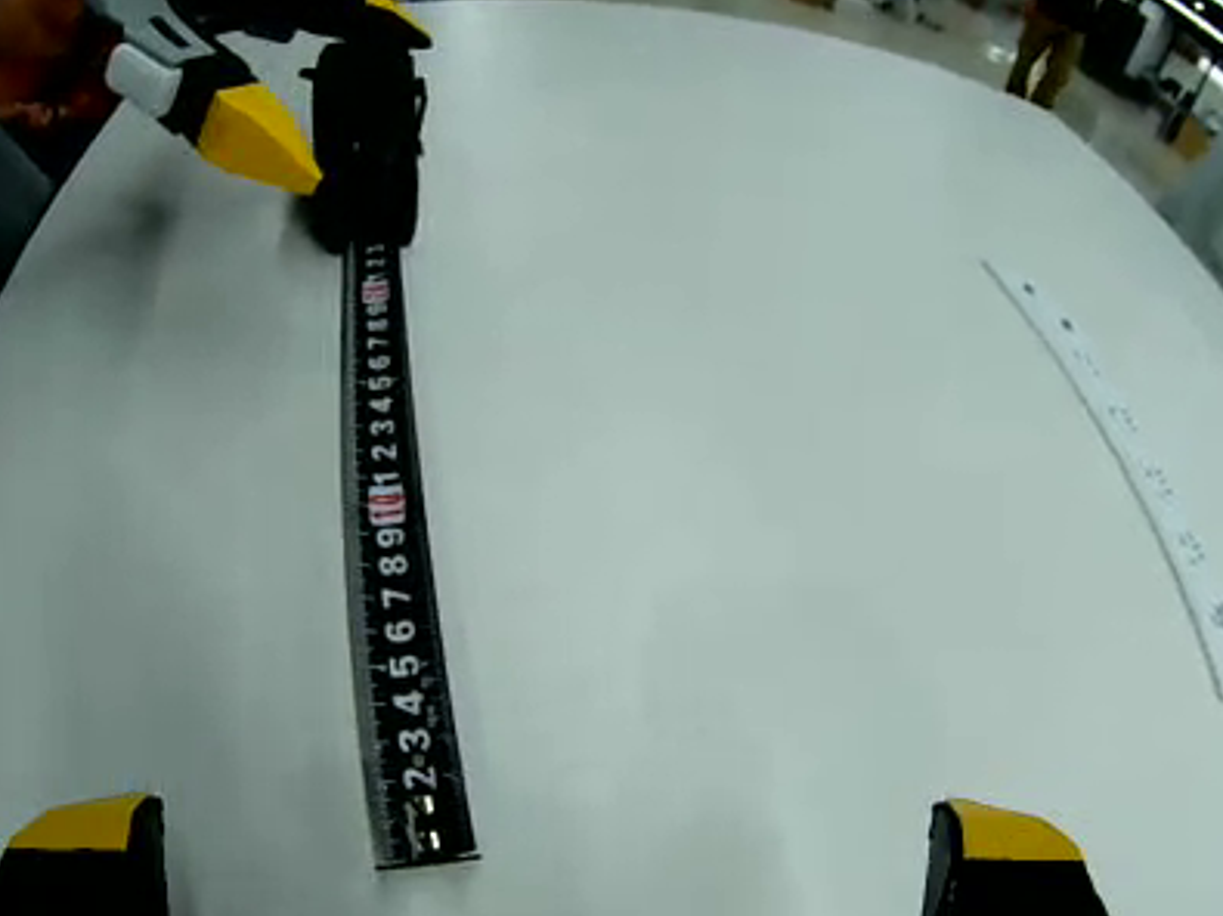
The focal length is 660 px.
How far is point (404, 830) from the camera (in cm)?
14.1
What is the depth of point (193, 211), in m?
0.272
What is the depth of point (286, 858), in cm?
14.4
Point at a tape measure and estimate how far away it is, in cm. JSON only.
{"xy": [422, 824], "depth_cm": 14.3}
